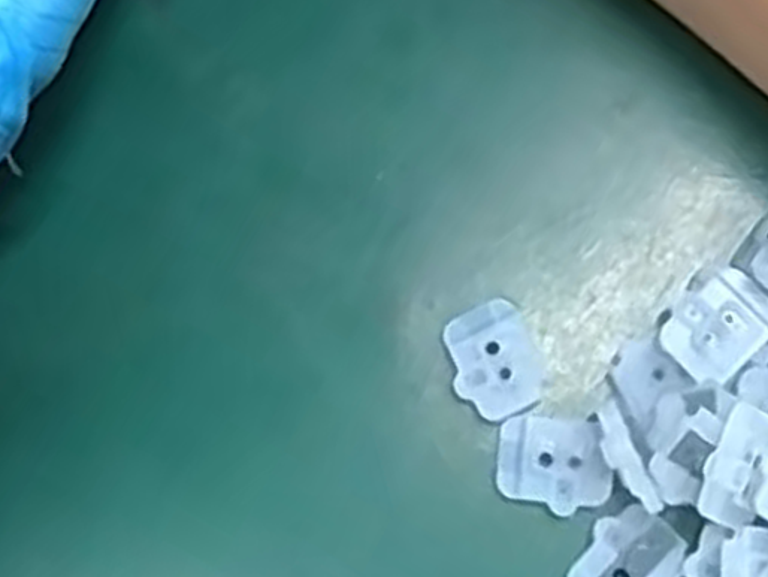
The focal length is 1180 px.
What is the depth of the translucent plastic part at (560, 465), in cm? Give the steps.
Edge pixels: (494, 477), (613, 477)
Real span ≈ 2.2 cm
Span in the image = 613 - 494 = 119 px
Depth = focal length · real span / span in the image = 1180 · 2.2 / 119 = 21.8 cm
